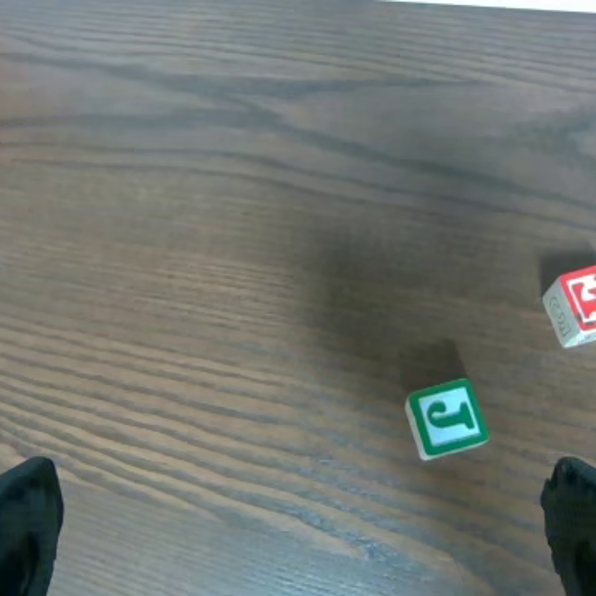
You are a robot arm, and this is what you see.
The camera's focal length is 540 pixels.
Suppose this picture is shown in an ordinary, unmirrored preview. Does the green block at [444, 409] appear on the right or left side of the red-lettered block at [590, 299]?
left
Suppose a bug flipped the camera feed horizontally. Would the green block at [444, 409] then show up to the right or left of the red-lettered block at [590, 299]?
right
